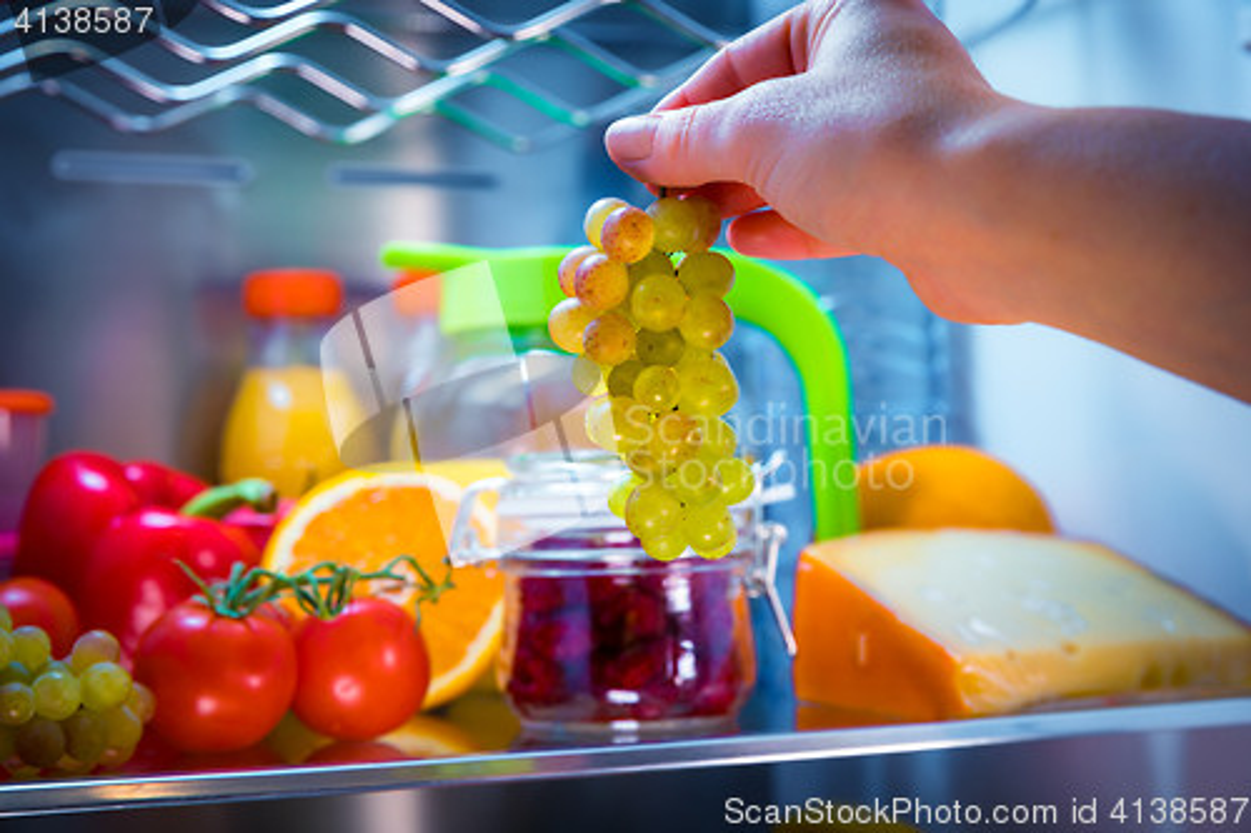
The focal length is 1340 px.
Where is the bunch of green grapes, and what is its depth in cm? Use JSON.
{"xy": [659, 368], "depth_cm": 35.1}
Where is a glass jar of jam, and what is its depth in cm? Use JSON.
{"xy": [614, 609], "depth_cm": 44.9}
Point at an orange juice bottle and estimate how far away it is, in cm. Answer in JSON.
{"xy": [288, 386], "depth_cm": 62.2}
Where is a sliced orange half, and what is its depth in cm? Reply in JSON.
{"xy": [391, 534], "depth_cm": 50.9}
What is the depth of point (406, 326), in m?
0.583
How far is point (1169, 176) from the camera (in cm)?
31.5
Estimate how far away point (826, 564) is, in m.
0.499
